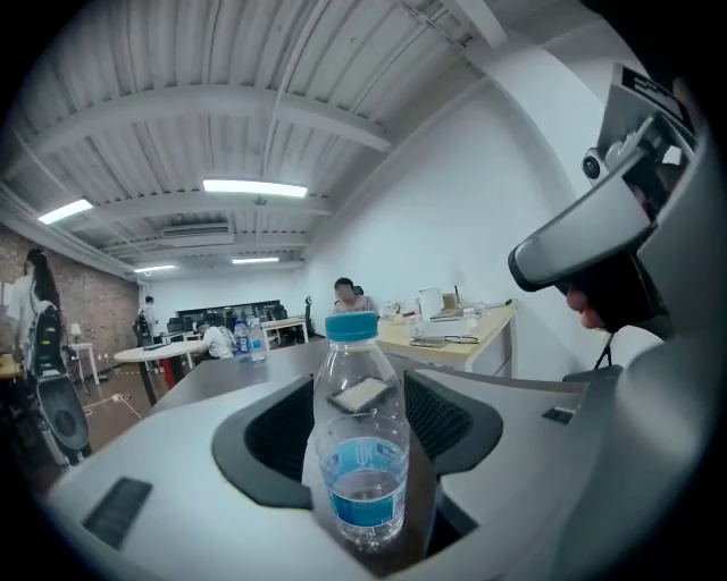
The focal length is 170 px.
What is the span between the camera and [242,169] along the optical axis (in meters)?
1.908

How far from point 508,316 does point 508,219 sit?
825mm

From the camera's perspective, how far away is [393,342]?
79.9 centimetres

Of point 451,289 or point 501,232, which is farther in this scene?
point 451,289

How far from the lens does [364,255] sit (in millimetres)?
2797

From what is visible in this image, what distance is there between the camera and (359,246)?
2.867 m

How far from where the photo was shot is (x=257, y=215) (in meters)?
3.043

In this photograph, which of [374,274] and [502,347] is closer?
[502,347]

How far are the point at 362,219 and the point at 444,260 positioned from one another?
1.577 meters

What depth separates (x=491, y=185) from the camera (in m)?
1.131

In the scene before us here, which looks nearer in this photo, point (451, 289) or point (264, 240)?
point (451, 289)

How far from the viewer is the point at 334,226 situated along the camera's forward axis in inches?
139.44

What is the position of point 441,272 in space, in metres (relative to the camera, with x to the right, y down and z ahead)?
(0.844, -0.156, 1.691)

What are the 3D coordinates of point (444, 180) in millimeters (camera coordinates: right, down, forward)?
(855, -1090, 1476)

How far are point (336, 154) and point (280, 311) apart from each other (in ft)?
14.539

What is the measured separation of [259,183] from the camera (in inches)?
63.99

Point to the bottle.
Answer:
(361, 455)

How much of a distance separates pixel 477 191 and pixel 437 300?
1084 millimetres
